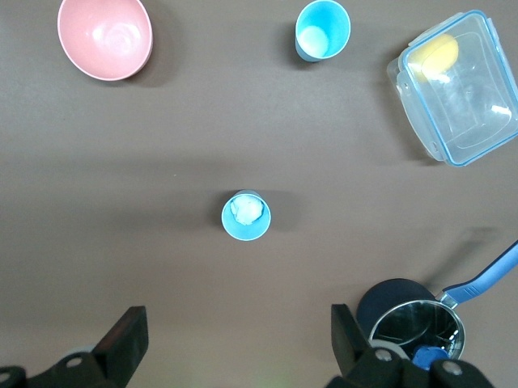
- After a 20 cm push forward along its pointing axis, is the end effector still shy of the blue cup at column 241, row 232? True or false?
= true
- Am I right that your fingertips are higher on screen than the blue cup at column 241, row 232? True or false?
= false
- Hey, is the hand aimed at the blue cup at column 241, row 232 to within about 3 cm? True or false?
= false
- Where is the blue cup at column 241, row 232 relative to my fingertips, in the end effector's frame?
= 1.8 cm left, 4.4 cm down, 35.7 cm forward
